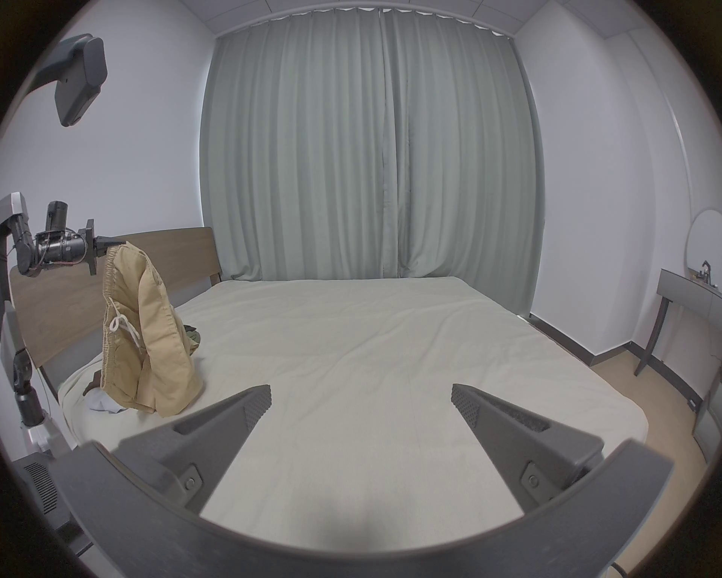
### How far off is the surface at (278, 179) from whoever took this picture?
The surface at (278, 179) sits about 1.25 m away.

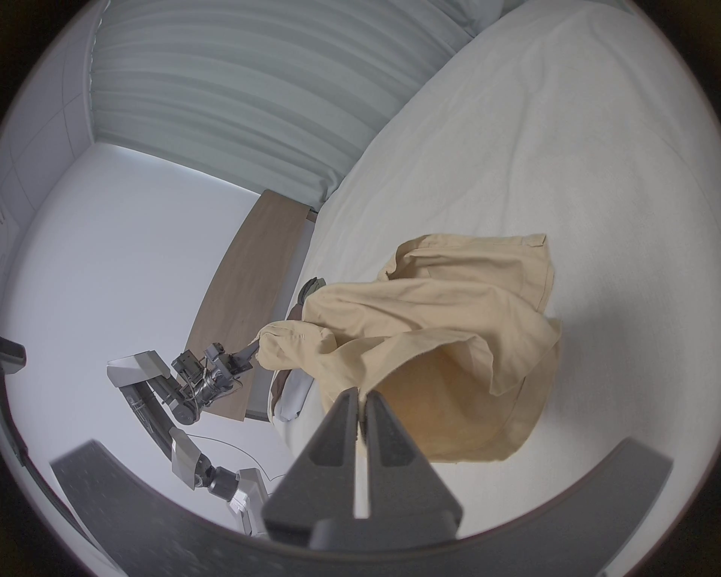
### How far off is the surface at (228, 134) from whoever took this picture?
The surface at (228, 134) sits about 0.91 m away.

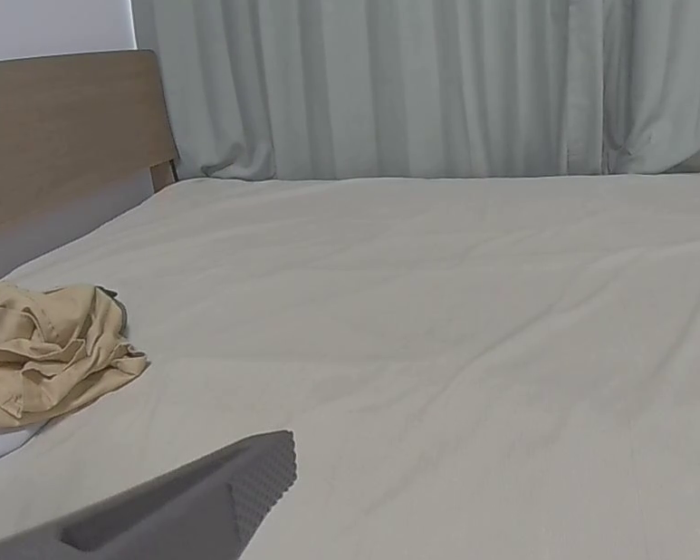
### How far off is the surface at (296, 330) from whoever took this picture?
The surface at (296, 330) sits about 0.74 m away.

